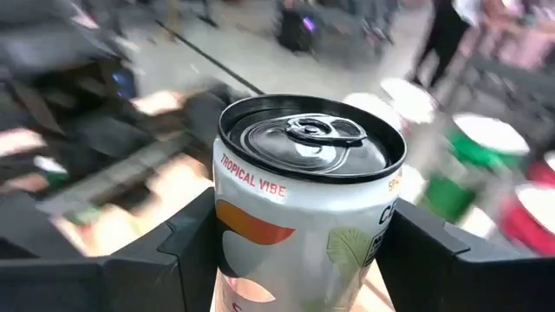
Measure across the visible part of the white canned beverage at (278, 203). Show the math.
Actual span ≈ 4.7 cm
Edges: (215, 203), (395, 203)
Apparent span = 395 - 215 = 180 px
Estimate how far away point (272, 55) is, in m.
3.416
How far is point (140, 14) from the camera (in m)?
4.177
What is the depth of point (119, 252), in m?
0.061
